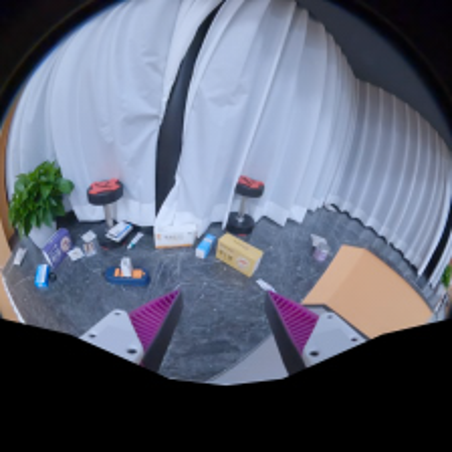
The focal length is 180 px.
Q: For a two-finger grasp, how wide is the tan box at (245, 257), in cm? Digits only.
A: 10.6
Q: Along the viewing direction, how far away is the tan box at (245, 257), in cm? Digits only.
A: 65.2
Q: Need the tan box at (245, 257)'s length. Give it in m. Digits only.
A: 0.167
